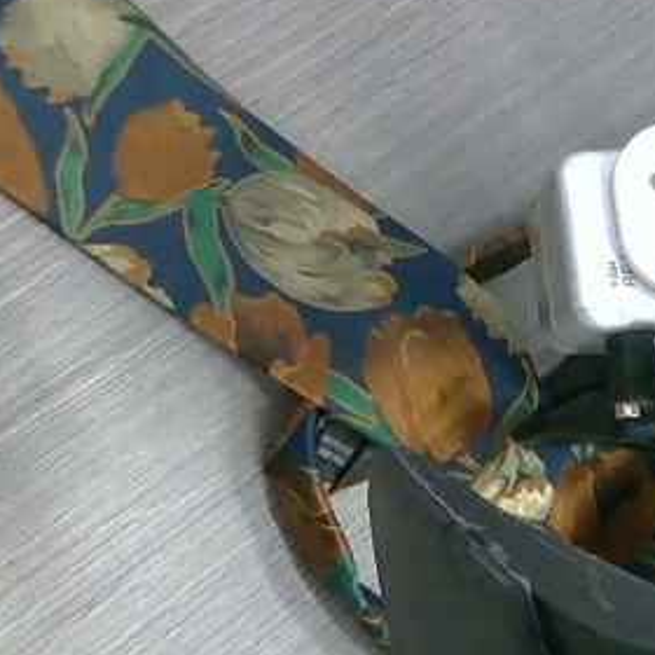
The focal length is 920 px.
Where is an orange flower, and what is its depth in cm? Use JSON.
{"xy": [424, 368], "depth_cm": 30.5}
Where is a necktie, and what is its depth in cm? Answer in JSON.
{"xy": [87, 115], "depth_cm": 30.4}
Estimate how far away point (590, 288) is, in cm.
19.0
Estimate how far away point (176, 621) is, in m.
0.312
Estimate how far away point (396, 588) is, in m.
0.130
